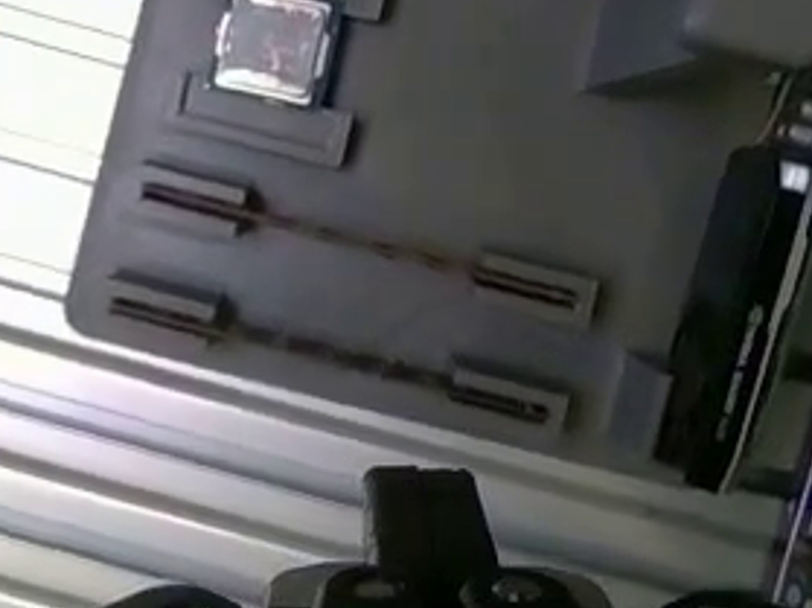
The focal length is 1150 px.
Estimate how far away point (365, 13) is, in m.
0.36
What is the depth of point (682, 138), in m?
0.37
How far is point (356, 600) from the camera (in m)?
0.11
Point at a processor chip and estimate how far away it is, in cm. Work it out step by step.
Position in the image: (272, 27)
Opposite edges: (220, 30), (331, 56)
Span in the image = sqrt((331 - 220)^2 + (56 - 30)^2) = 114 px
Physical span: about 3.5 cm
Distance = focal length * physical span / span in the image = 1150 * 3.5 / 114 = 35.3 cm
